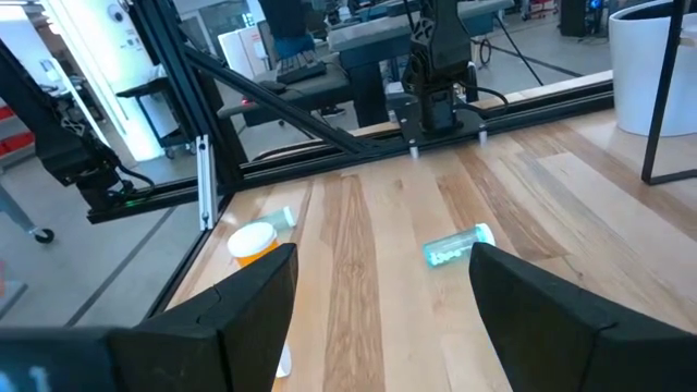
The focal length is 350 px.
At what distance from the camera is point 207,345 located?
0.053 meters

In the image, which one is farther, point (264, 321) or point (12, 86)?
point (12, 86)

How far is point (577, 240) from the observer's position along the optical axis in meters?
0.318

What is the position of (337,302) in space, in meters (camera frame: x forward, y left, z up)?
(0.324, 0.015, -0.096)

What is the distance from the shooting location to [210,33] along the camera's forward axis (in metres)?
4.702

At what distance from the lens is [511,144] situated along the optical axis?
513 millimetres

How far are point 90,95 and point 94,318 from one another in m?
3.025

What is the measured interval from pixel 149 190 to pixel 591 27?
471.2 cm

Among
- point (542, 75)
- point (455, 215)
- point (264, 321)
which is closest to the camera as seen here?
point (264, 321)

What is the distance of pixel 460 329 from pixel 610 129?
0.394 metres

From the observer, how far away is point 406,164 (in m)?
0.537

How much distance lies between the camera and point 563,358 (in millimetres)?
66

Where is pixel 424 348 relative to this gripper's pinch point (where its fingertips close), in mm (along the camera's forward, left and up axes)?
(153, -42, -94)

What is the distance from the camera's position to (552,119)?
1.777 ft

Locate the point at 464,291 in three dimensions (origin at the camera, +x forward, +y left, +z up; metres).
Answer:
(0.299, -0.094, -0.079)

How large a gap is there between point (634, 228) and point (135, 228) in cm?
293.1

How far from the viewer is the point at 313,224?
0.452 metres

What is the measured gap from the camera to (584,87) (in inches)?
22.64

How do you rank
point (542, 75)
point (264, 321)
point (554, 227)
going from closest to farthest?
point (264, 321) < point (554, 227) < point (542, 75)

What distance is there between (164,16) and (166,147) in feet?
12.162

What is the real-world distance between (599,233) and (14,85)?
0.787 m

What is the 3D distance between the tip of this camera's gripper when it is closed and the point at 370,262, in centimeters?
25.7

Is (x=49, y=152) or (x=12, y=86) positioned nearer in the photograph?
(x=12, y=86)

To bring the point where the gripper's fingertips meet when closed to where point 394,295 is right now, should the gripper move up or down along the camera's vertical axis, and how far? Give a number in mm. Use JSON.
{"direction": "down", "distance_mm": 69}

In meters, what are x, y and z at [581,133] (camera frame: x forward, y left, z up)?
(0.489, -0.318, 0.091)

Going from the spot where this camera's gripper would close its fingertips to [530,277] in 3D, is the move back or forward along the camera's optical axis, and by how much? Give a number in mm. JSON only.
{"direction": "back", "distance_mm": 29}

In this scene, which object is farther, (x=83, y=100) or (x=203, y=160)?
(x=83, y=100)
